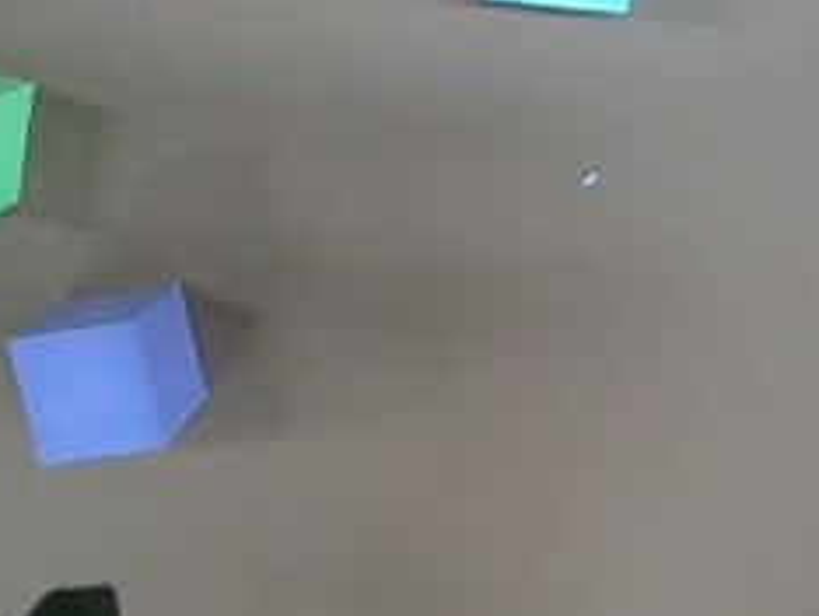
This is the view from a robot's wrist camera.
For grasp planning: is the width of the purple block at [110, 376] less than 5 cm?
A: No B: Yes
A
which way must the purple block at [110, 376] travel sideways to end up centred in the photo?
A: left B: right
B
